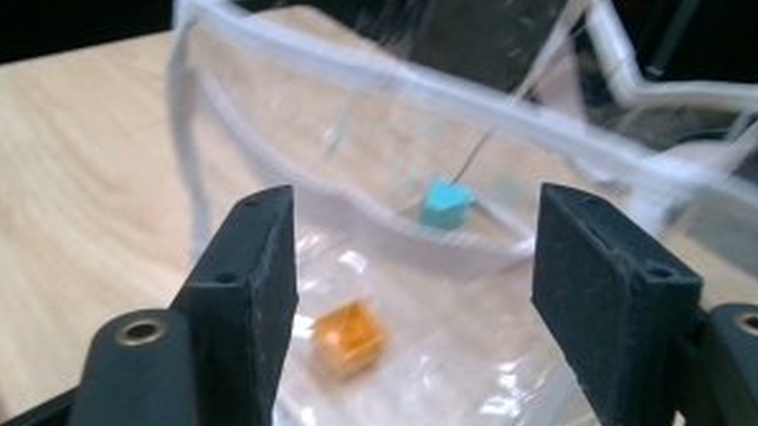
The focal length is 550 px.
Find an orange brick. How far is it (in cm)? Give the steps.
Location: (348, 338)
Edges: (318, 357), (377, 322)
Size in the image = sqrt((377 - 318)**2 + (357 - 322)**2) = 69 px
Real size ~ 3.9 cm
Distance = focal length * real size / size in the image = 550 * 3.9 / 69 = 31.1 cm
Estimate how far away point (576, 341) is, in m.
0.085
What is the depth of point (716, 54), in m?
1.853
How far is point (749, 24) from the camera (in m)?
1.744
